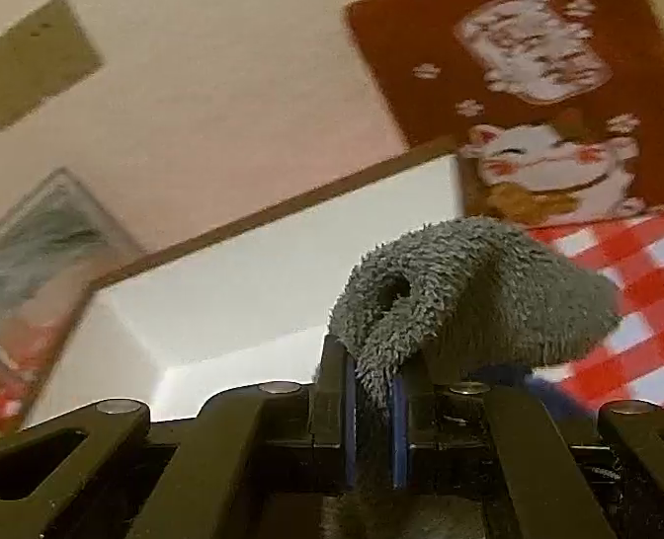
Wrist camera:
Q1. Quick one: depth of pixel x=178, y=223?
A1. 32.8 inches.

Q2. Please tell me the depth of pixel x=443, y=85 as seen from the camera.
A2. 20.0 inches.

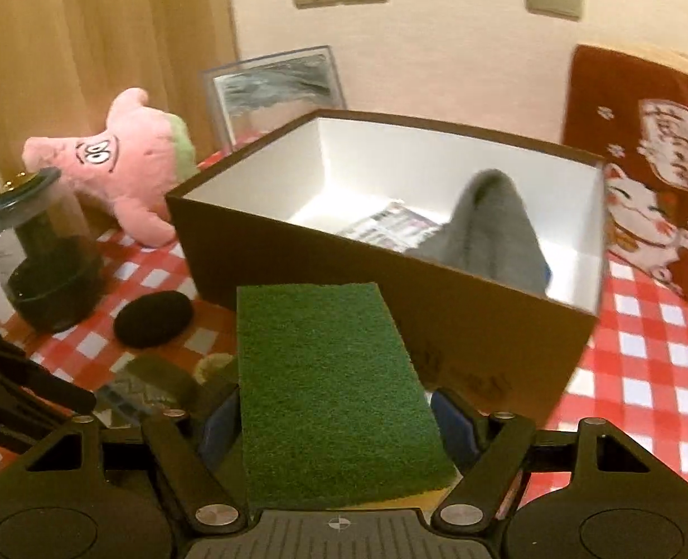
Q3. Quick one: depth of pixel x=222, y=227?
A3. 12.1 inches.

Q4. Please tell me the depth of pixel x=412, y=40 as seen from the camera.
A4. 22.4 inches.

